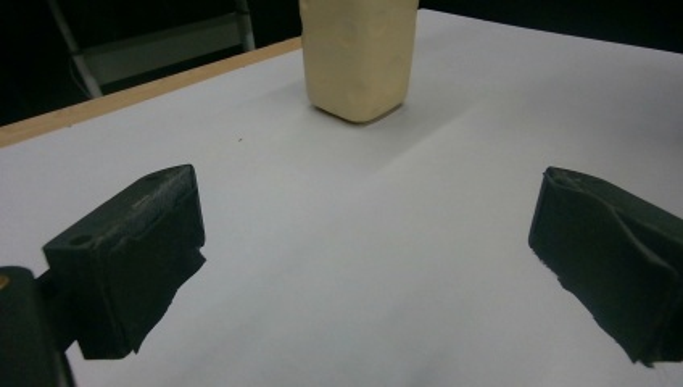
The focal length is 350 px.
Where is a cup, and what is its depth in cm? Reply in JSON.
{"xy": [360, 55], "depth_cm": 28.1}
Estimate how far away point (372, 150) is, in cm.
29.7
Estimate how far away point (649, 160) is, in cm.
28.3
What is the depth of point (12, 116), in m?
1.247
